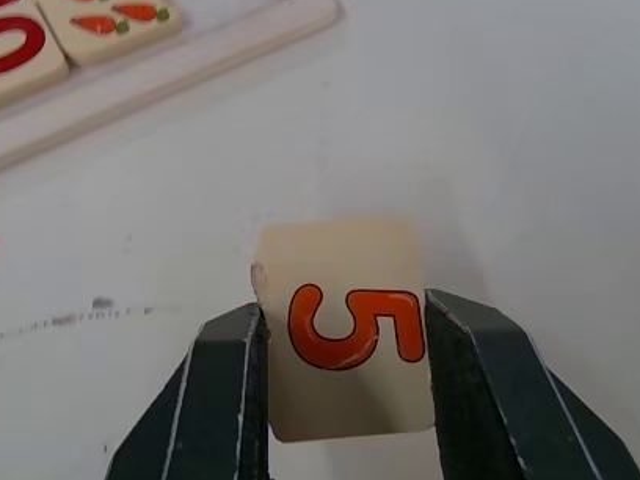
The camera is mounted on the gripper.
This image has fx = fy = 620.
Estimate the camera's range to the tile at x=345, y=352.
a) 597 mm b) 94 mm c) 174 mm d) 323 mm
b) 94 mm
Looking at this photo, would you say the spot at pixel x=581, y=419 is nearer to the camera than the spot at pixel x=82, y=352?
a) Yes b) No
a) Yes
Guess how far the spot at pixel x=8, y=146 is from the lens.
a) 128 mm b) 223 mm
a) 128 mm
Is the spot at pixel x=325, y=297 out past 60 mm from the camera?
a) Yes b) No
a) Yes
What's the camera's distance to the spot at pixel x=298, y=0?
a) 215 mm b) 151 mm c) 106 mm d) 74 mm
b) 151 mm
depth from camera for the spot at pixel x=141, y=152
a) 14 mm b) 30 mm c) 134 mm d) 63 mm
c) 134 mm
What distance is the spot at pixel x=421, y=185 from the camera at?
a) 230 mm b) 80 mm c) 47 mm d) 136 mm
d) 136 mm
